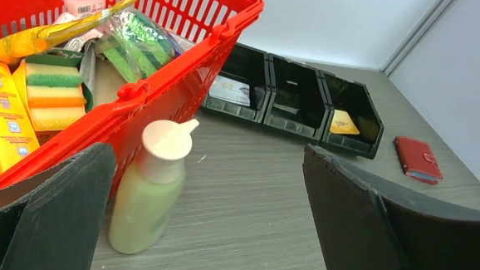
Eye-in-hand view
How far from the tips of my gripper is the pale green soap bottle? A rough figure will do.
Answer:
18 centimetres
